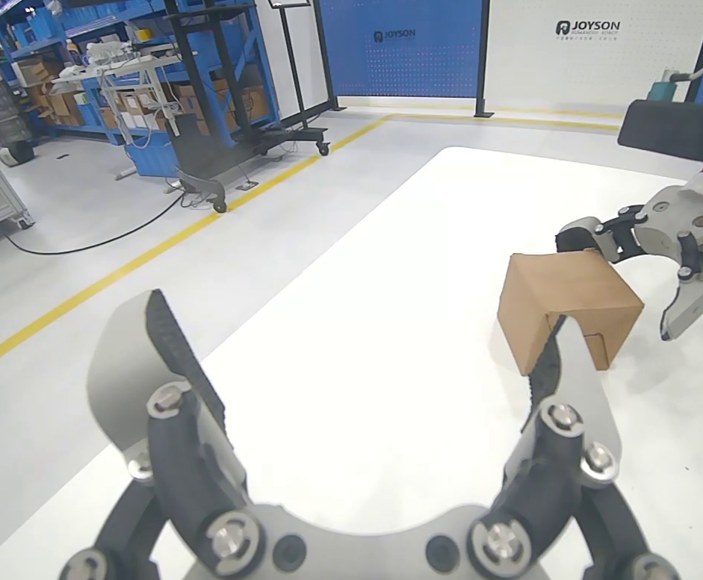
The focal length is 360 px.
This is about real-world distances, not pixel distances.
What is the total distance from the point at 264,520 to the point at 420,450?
237mm

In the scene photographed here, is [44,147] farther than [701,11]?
Yes

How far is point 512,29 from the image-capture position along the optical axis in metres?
2.54

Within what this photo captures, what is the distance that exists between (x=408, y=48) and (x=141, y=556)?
3.68 meters

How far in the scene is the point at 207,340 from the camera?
1.27 m

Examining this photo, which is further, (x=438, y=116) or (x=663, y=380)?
(x=438, y=116)

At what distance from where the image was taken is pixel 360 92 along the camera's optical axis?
3.56 meters

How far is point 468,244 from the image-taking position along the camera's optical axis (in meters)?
0.49

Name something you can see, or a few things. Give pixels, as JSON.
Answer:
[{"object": "carton", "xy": [566, 309]}]

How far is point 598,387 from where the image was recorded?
0.283 ft

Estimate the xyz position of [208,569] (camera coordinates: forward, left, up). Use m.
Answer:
(0.055, 0.023, -0.045)

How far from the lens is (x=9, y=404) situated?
113.7cm

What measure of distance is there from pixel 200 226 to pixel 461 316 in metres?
1.92

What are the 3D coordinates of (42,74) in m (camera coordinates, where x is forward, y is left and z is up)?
(3.975, 3.467, 2.426)

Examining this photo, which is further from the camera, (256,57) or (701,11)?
(256,57)

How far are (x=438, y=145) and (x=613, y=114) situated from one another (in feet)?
4.48

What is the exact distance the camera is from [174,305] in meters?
1.47

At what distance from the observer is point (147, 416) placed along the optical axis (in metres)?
0.09
